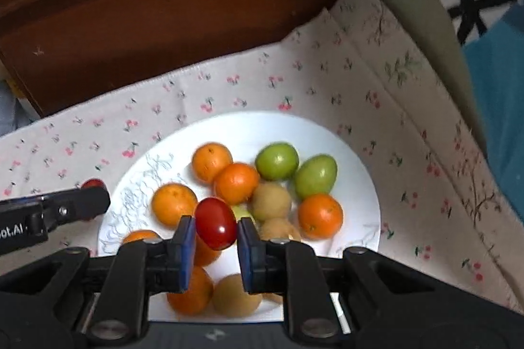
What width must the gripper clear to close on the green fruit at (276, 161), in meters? About 0.031 meters.
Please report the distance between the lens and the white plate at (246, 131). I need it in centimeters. About 30.2 centimeters.
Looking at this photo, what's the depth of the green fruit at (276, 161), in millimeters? About 251 millimeters.
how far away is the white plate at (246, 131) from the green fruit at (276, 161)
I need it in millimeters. About 58 millimeters.
